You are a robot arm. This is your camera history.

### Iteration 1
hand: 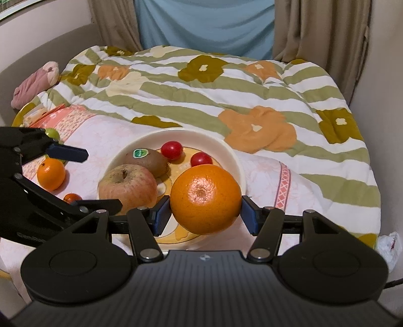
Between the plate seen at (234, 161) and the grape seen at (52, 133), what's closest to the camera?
plate

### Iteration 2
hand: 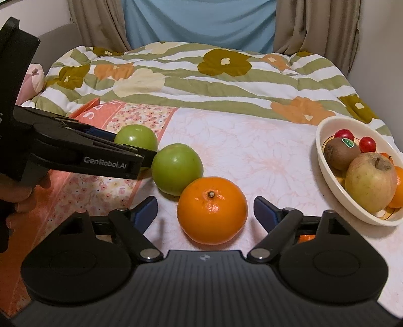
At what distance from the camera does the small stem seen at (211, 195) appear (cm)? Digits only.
14.3
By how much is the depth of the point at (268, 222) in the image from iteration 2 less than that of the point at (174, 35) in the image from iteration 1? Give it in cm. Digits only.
121.0

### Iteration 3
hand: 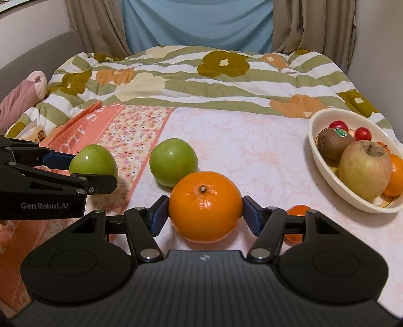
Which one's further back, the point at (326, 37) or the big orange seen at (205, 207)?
point at (326, 37)
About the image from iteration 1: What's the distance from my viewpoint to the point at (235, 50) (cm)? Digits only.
126.1
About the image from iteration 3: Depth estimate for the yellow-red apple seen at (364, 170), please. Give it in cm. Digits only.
13.8
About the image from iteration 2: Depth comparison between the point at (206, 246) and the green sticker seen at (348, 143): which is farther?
green sticker seen at (348, 143)
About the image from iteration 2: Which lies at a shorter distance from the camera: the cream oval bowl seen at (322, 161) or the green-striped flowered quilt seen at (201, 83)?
cream oval bowl
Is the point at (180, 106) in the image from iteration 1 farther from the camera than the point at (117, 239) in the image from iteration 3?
Yes.
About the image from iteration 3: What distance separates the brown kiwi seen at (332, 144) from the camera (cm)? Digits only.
19.3
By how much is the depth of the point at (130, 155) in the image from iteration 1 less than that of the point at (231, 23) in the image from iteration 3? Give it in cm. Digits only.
88.1
